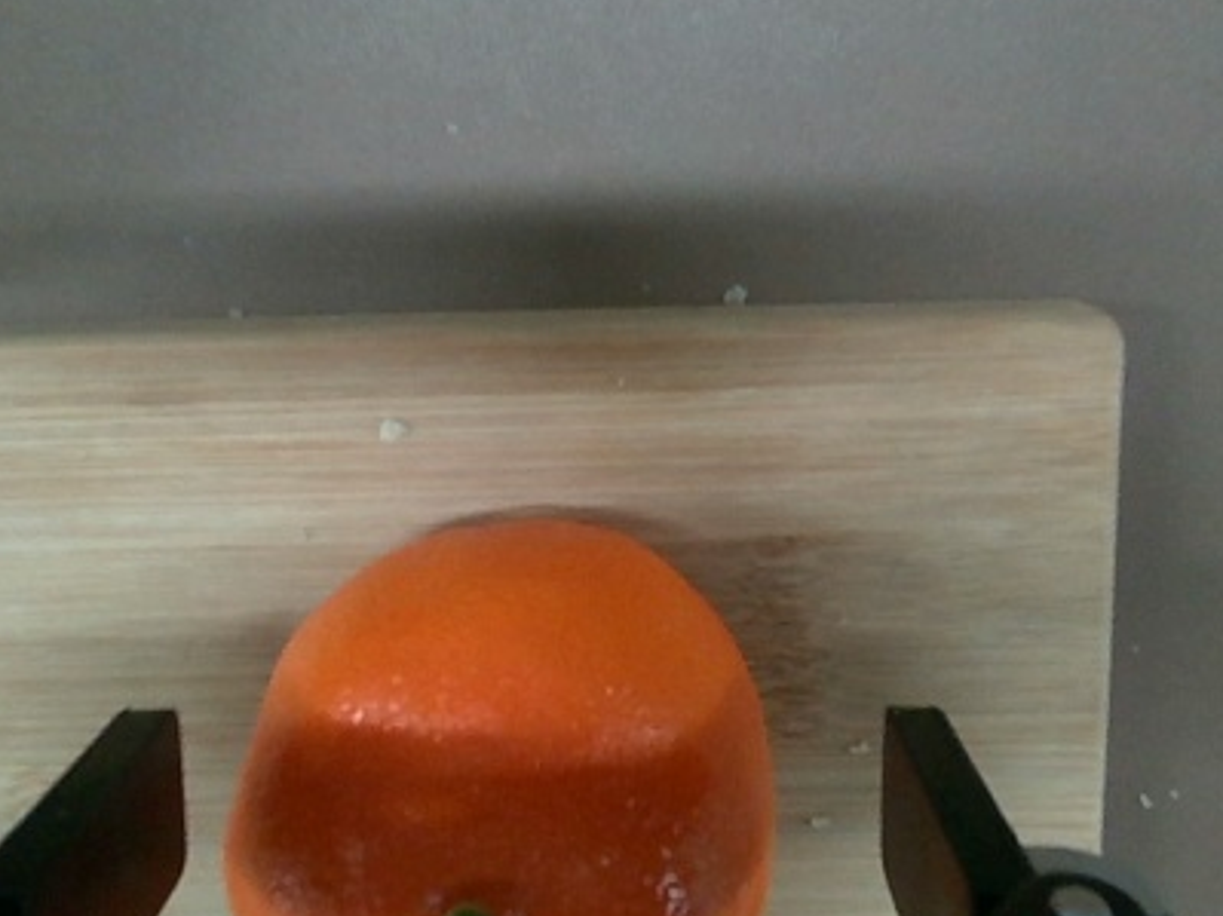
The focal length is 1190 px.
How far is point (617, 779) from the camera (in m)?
0.14
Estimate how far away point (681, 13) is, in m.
0.19
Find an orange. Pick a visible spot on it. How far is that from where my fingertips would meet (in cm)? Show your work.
Where the fingertips would meet: at (536, 734), depth ≈ 16.4 cm
Orange: at (510, 801), depth ≈ 13.9 cm
Forward = object depth - fingertip depth = 13.9 - 16.4 = -2.5 cm
Right of the fingertips ≈ -0.1 cm
Down from the fingertips ≈ -0.2 cm
Total distance = sqrt(forward^2 + right^2 + down^2) = sqrt((-2.5)^2 + (-0.1)^2 + (-0.2)^2) = 2.5 cm
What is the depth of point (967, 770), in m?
0.13
